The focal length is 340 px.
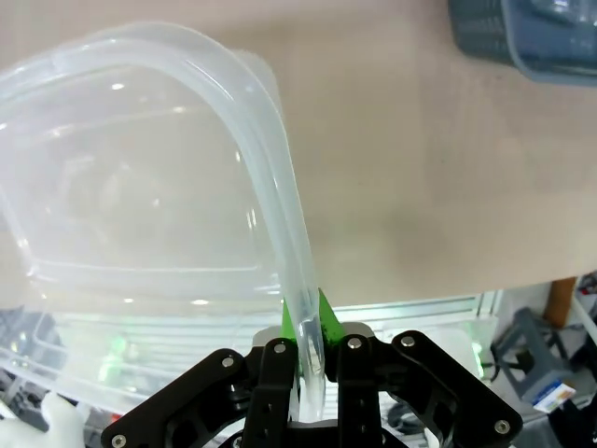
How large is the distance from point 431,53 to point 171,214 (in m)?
0.28

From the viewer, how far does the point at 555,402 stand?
120.6 cm

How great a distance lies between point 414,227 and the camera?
0.35 metres

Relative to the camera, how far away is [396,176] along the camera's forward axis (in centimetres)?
32.6

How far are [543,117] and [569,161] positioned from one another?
0.226ft

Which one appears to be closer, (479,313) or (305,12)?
(305,12)

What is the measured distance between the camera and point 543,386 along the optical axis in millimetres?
1193

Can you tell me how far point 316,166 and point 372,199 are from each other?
0.07 m

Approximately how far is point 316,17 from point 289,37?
0.102 feet

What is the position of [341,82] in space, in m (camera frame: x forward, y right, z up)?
(0.287, 0.039, 0.135)

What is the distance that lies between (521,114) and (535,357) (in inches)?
61.53

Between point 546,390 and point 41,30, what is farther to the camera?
point 546,390

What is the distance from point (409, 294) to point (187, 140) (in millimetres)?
303

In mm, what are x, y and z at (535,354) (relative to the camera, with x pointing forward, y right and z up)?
(1305, 1168, -608)

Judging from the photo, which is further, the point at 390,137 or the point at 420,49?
the point at 390,137

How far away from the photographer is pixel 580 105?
261 millimetres

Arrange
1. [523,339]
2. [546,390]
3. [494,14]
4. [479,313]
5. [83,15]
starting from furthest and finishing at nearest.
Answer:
[523,339], [546,390], [479,313], [83,15], [494,14]

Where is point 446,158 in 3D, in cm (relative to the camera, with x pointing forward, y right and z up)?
(31.1, 14.7, 7.2)

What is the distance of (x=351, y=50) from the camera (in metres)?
0.27

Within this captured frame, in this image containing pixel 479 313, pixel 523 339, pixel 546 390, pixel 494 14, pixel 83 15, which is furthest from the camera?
pixel 523 339

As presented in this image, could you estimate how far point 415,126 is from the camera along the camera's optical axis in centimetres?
30.0

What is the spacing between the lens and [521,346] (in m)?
1.43

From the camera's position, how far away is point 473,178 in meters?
0.32
